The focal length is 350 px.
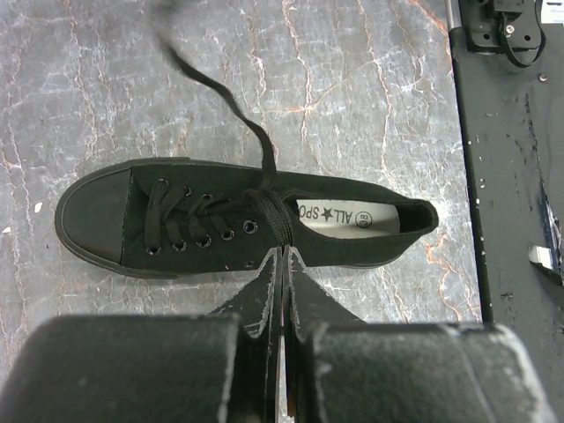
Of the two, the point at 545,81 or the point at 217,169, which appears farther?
the point at 545,81

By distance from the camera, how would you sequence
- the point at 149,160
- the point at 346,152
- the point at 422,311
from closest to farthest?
the point at 149,160, the point at 422,311, the point at 346,152

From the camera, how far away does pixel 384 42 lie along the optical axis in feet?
1.05

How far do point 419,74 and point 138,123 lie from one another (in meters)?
0.25

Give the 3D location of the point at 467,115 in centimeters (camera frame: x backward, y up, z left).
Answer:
(-31.0, 8.8, -16.3)

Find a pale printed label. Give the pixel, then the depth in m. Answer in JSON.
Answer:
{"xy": [339, 214], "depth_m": 0.260}

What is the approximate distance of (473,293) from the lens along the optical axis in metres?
0.28

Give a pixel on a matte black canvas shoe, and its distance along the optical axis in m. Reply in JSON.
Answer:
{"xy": [239, 221], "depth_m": 0.222}

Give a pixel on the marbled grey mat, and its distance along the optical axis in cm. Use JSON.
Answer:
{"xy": [370, 98], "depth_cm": 30.7}

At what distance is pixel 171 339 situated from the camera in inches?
1.27

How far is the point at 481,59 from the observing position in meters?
0.32

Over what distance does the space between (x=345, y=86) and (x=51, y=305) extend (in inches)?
11.60

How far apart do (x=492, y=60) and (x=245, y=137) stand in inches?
9.62

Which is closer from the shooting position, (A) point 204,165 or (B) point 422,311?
(A) point 204,165

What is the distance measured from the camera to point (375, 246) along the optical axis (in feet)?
0.71

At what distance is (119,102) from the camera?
0.29m

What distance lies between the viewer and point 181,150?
11.20 inches

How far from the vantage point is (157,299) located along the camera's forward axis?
10.20 inches

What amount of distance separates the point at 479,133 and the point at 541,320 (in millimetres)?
164

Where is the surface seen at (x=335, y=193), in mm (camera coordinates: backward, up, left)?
(-234, 13, -33)
